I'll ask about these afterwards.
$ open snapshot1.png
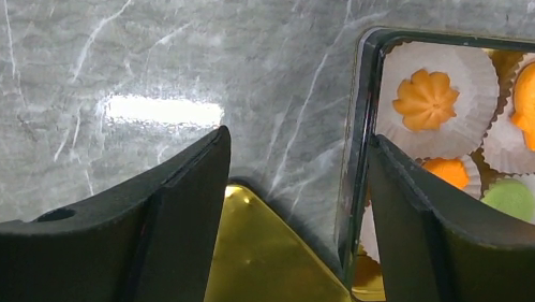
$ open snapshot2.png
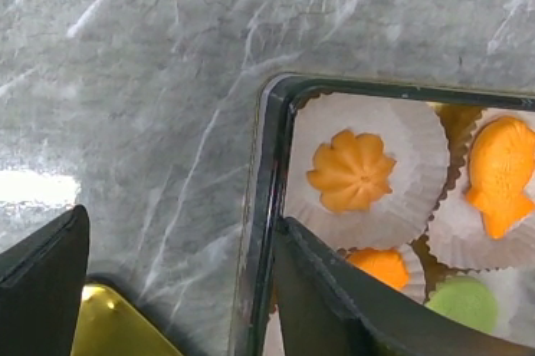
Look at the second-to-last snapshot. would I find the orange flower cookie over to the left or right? Right.
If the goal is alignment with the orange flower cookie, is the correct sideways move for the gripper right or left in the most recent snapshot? Right.
